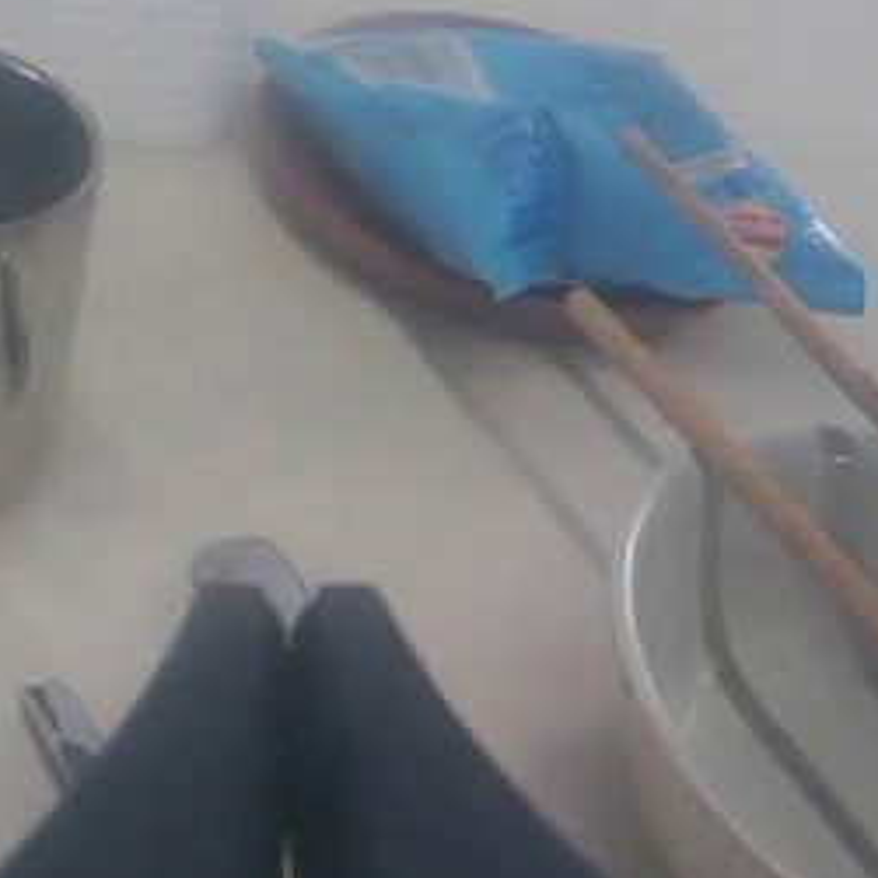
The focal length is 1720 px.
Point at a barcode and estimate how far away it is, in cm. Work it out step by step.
Position in the image: (411, 57)
Edge pixels: (342, 49), (477, 68)
Apparent size = sqrt((477 - 342)**2 + (68 - 49)**2) = 136 px
Real size ~ 3.8 cm
Distance from the camera = focal length * real size / apparent size = 1720 * 3.8 / 136 = 48.1 cm
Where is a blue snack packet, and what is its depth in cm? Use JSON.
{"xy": [480, 134], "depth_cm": 42.7}
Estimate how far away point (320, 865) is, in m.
0.082
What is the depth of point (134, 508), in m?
0.377
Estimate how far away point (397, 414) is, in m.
0.421
